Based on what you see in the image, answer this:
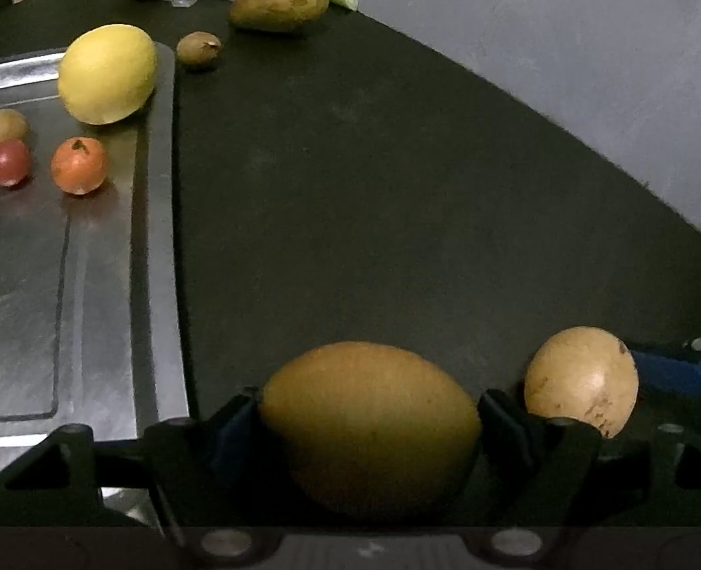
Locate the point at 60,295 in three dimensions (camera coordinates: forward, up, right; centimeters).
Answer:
(18.7, -0.5, -12.6)

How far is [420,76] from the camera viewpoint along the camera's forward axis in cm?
34.2

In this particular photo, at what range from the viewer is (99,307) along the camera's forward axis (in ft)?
0.618

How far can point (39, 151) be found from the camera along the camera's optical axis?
0.232 m

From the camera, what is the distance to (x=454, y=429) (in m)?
0.131

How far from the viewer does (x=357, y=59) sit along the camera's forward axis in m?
0.342

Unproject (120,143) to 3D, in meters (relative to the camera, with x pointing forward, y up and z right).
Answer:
(0.245, 0.078, -0.128)

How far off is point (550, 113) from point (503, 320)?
0.213 metres

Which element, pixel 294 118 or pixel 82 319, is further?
pixel 294 118

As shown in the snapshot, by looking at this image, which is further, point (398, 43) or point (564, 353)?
point (398, 43)

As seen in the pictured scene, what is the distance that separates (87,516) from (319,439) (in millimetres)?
75

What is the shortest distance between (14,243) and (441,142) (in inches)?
9.82

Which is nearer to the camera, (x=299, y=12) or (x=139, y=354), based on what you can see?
(x=139, y=354)

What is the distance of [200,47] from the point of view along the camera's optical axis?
0.917 ft

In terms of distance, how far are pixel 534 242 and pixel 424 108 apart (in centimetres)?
12.2

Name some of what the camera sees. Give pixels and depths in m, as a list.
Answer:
- metal tray [2, 351]: 0.166 m
- bench [435, 191]: 0.267 m
- large yellow-brown fruit [370, 425]: 0.128 m
- lemon [106, 75]: 0.218 m
- small brown fruit [198, 51]: 0.280 m

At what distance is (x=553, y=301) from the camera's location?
235 mm

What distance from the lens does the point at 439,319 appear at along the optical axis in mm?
216
